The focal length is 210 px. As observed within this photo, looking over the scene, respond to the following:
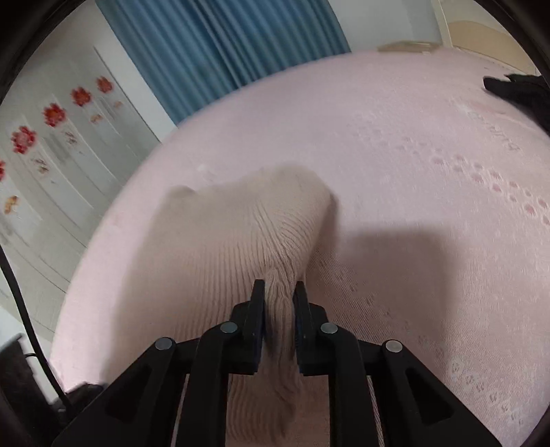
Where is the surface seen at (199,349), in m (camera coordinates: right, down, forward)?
(-0.027, 0.040, 0.061)

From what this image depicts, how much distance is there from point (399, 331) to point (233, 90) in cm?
210.8

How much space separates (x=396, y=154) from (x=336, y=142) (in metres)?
0.092

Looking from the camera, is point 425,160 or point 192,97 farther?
point 192,97

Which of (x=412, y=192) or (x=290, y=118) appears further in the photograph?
(x=290, y=118)

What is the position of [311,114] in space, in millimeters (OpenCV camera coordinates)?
(65, -242, 380)

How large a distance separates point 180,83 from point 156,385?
2.271 meters

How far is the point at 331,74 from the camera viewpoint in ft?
1.908

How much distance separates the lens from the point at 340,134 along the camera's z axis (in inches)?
11.32

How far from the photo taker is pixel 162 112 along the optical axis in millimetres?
1766

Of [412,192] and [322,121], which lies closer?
[412,192]

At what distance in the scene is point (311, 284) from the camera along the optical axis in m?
0.163

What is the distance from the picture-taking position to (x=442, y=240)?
0.439 feet

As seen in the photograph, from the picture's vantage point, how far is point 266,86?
80.7 cm

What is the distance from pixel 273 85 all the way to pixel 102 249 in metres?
0.898

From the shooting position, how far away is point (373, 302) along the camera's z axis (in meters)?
0.133

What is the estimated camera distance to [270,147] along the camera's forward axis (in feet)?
1.128
